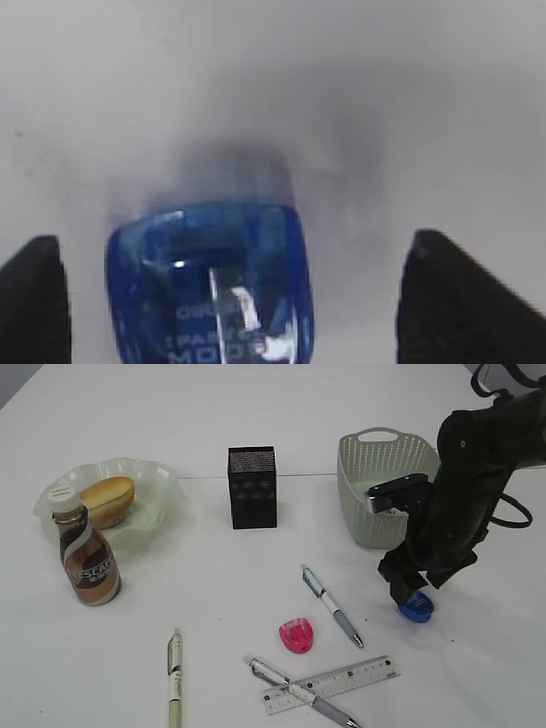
Compute the left/right, up/down and forward/back components of the move to the blue pencil sharpener at pixel x=211, y=303, in the hand frame.
=> 0.3 centimeters left, 1.2 centimeters down, 0.2 centimeters forward
